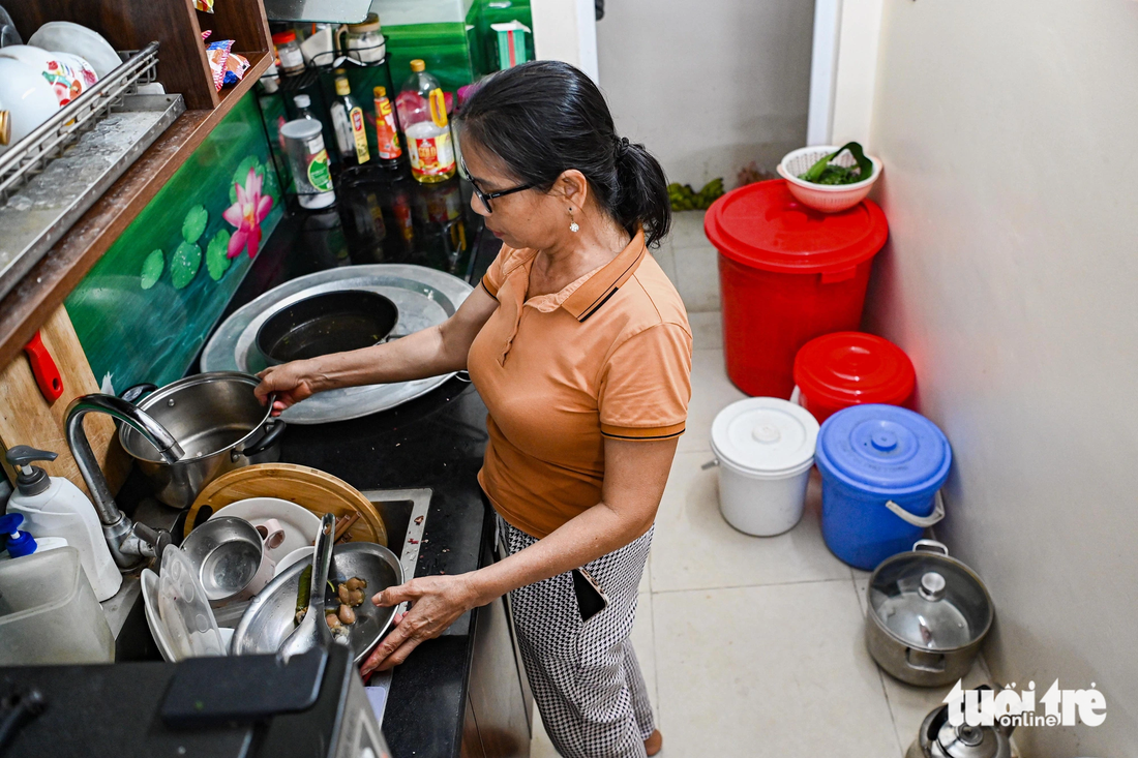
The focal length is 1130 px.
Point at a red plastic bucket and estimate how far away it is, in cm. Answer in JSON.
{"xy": [787, 276], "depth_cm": 292.1}
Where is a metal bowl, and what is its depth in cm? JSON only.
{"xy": [285, 595], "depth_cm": 173.8}
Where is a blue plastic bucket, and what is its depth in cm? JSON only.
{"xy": [878, 481], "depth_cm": 254.3}
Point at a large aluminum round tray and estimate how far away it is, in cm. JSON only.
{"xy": [384, 279], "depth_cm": 240.0}
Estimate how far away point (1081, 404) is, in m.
2.079
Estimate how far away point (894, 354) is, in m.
2.900
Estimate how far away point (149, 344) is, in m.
2.128
